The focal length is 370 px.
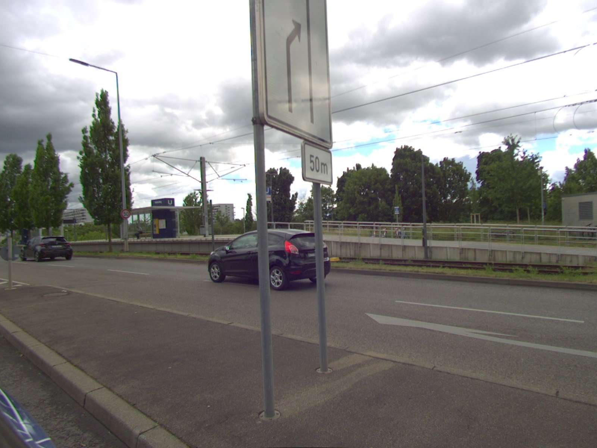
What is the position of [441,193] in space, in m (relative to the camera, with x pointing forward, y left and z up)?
(44.06, -17.14, 3.57)

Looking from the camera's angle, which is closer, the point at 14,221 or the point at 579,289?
the point at 579,289

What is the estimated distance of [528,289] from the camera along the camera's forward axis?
8404mm

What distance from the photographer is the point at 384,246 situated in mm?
18474

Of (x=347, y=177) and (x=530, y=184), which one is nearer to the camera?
(x=530, y=184)

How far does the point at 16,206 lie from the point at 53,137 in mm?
7687

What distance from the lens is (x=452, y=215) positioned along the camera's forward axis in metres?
44.8

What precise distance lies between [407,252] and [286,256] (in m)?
10.5

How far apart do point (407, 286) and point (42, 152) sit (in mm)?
34155

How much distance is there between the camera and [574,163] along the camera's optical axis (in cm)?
4021

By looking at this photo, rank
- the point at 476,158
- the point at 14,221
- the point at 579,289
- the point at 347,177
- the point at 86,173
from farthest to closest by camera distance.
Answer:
1. the point at 347,177
2. the point at 476,158
3. the point at 14,221
4. the point at 86,173
5. the point at 579,289

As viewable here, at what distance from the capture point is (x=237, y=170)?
33.3 metres

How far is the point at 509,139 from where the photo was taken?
1139 inches

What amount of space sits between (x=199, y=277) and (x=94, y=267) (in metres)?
7.02

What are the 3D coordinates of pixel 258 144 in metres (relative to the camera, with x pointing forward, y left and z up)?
(2.62, 0.28, 0.54)

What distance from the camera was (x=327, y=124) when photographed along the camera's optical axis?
11.5 ft

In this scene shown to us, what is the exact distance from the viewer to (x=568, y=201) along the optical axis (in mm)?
28940

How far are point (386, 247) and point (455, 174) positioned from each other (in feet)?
102

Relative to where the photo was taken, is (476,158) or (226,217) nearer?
(476,158)

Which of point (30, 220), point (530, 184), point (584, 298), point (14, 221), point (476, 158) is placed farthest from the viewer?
point (476, 158)

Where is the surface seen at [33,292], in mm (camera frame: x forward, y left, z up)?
(8825, 6143, -1537)

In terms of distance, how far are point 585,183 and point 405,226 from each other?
109 feet

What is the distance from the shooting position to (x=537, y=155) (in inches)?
1104
